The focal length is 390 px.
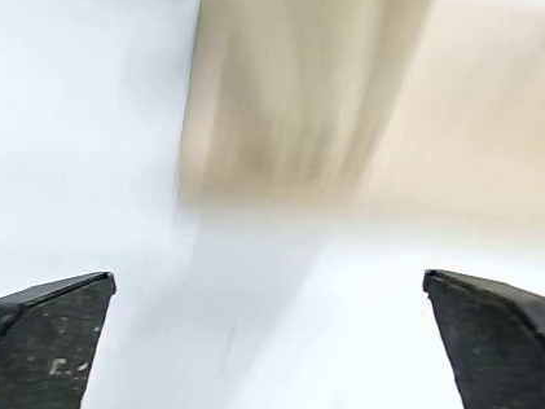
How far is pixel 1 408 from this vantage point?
57 millimetres

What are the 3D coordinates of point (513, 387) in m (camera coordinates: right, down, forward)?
(0.040, 0.030, 0.062)

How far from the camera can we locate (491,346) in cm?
6.9

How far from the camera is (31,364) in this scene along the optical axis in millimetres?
65

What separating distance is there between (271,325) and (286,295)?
0.01 metres

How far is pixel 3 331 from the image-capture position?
61mm

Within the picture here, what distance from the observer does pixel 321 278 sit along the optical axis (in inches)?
5.86

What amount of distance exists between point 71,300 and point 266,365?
2.95 inches

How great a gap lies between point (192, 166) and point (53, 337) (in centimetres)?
10.2

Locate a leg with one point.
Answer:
[315,66]

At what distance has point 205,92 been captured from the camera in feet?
0.61

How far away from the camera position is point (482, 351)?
0.235 ft

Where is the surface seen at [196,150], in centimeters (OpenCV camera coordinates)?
(-3.2, -2.2, 16.9)

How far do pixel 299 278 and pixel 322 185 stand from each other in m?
0.04

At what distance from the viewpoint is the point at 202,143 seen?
171mm
